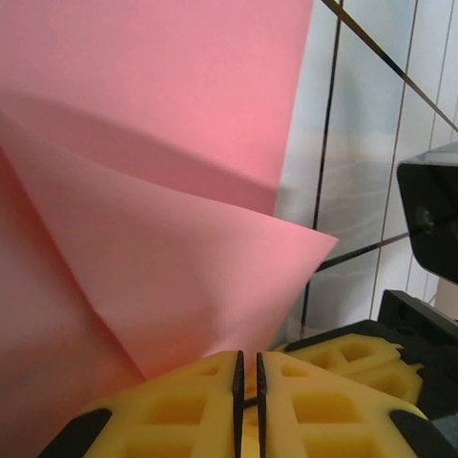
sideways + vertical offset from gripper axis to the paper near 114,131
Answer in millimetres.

left by 27 and up by 57

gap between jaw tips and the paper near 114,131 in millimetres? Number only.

63

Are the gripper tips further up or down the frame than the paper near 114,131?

down

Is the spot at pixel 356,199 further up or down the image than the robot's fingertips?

up

